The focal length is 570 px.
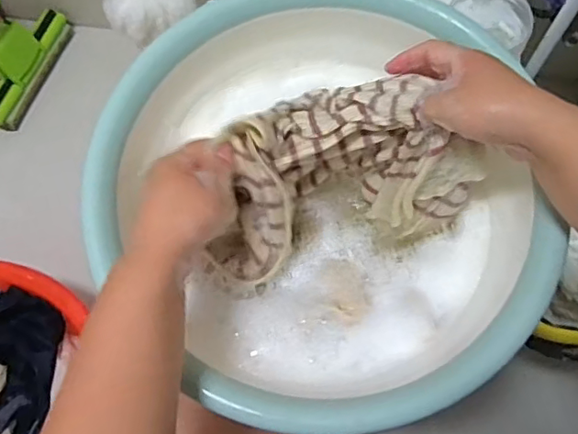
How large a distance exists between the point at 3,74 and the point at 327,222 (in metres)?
0.874

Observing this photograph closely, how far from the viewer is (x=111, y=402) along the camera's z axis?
1.027ft

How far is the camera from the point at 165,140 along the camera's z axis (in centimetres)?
53.1

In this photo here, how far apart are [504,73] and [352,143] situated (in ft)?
0.416

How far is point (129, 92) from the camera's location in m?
0.476

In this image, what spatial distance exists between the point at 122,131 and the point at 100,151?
2.7cm

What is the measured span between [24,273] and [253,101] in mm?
530

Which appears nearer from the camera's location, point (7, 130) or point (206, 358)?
point (206, 358)

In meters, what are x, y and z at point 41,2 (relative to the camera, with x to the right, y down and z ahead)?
(-0.585, -0.509, 1.349)

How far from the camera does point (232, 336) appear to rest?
493 mm

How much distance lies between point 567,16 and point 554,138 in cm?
32.9

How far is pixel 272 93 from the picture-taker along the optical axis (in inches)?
23.22

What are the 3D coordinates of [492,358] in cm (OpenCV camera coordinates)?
(14.4, 10.0, 40.3)

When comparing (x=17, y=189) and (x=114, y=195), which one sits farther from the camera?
(x=17, y=189)

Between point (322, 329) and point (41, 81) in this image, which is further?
point (41, 81)

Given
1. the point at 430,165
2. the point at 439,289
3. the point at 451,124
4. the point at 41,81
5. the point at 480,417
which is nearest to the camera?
the point at 451,124

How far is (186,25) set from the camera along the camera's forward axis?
49.5cm

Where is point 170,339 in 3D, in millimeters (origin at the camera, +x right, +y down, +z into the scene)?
(-74, 76, 355)

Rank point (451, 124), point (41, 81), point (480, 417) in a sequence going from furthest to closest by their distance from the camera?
point (41, 81) > point (480, 417) > point (451, 124)

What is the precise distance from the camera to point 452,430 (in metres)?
0.994

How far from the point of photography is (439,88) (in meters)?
0.429

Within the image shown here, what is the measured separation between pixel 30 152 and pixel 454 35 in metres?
0.979

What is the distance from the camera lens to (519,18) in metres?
0.572
